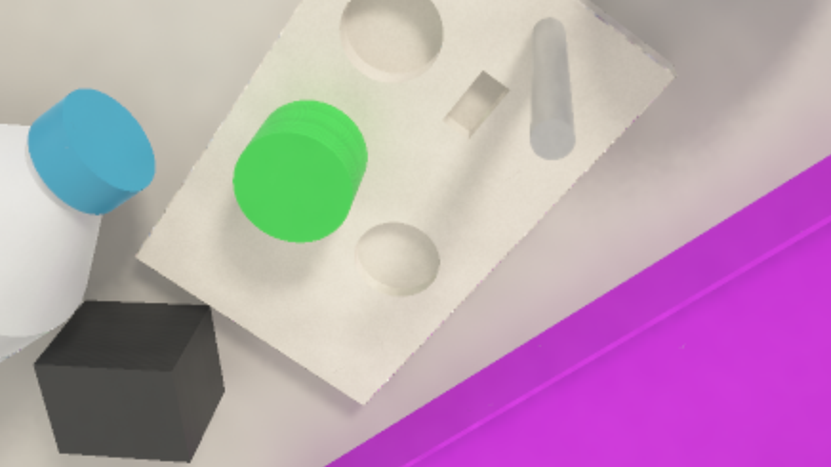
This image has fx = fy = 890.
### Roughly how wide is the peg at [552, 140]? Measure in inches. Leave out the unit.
0.3

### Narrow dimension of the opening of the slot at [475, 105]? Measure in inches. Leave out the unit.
0.3

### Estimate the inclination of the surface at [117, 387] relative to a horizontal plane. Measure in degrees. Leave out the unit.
0

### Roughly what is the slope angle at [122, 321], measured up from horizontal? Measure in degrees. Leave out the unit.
90

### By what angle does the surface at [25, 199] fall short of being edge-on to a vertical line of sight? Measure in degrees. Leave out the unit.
57

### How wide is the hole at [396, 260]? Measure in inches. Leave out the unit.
1.0

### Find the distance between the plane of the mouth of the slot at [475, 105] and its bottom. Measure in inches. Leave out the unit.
0.2

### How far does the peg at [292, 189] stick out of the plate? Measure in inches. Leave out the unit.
0.9

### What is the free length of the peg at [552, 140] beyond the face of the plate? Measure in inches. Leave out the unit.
2.6

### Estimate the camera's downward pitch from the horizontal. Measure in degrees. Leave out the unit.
60

